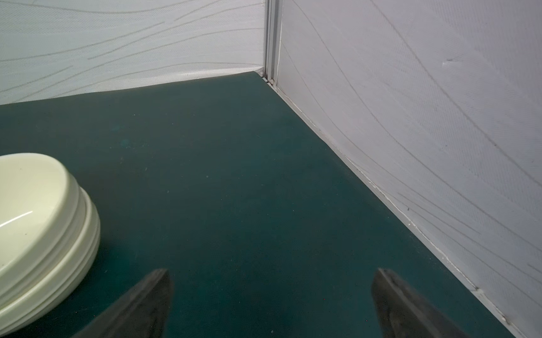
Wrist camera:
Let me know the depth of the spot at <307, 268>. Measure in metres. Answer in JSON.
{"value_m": 0.234}
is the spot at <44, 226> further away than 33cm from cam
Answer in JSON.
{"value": false}
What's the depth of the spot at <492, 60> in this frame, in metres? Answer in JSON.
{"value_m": 0.198}
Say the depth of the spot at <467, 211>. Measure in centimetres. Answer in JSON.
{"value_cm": 24.0}
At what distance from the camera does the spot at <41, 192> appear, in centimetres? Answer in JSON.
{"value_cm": 16.8}
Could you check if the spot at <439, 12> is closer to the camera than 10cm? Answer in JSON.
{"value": false}
